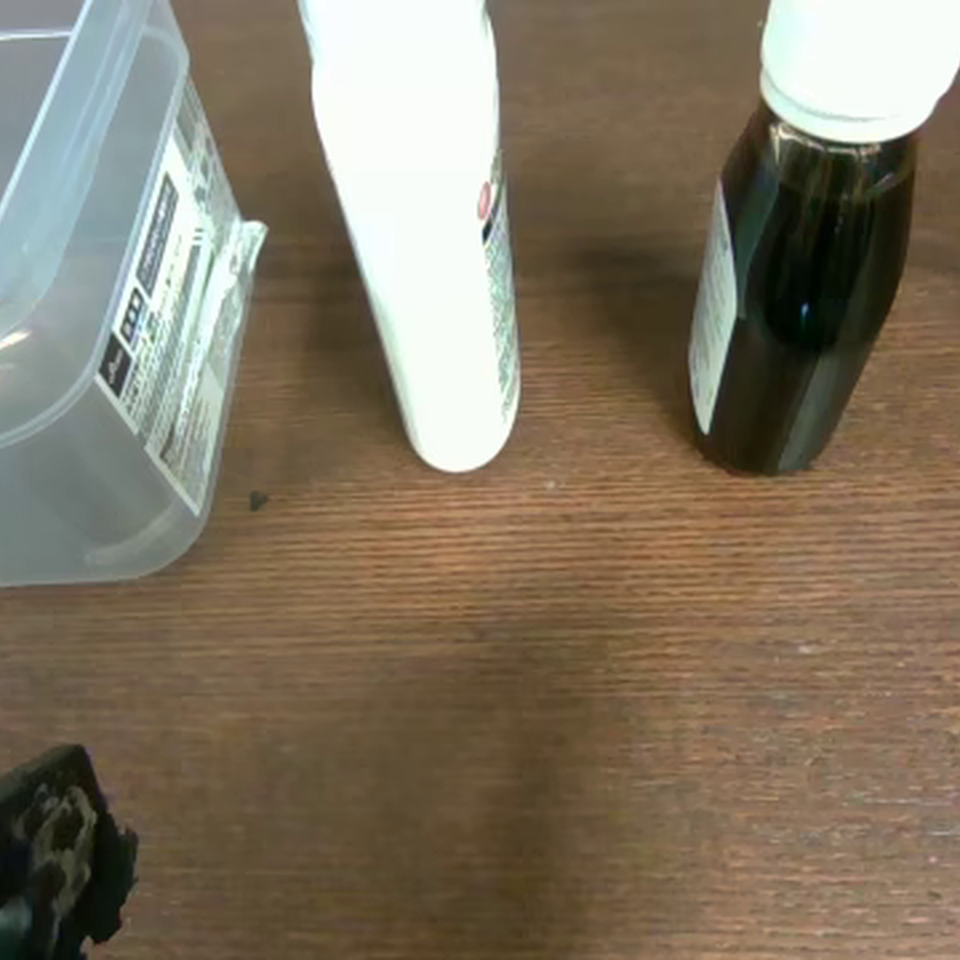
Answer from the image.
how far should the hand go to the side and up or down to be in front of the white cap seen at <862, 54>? 5.1 centimetres right, 7.5 centimetres up
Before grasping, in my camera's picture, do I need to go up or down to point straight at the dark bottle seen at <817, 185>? up
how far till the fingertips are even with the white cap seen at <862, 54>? 6.9 centimetres
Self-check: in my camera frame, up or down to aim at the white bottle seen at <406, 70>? up
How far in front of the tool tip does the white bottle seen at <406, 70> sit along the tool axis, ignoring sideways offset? 7.0 centimetres
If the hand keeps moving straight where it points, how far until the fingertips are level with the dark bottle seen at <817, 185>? 8.1 centimetres
